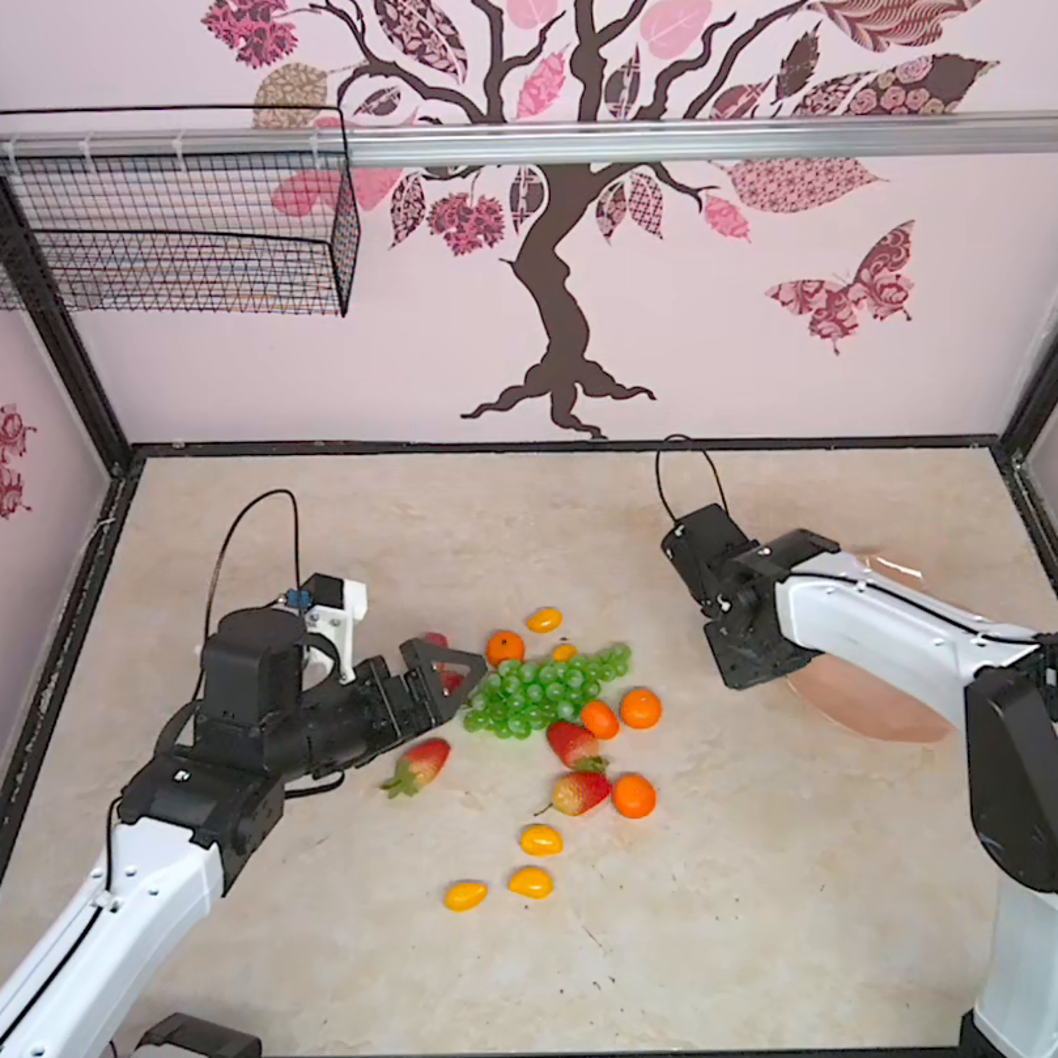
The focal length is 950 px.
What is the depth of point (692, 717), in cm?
99.1
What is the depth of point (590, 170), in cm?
99.6
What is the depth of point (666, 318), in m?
1.155
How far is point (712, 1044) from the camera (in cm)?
79.8
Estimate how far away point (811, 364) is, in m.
1.197
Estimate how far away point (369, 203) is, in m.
1.013
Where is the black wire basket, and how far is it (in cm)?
(100, 207), 95.6 cm
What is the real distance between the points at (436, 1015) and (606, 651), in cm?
38.6
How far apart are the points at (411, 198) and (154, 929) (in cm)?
76.5
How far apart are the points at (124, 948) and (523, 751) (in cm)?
51.2
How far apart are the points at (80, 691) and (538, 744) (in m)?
0.493
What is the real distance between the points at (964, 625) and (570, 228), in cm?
65.3
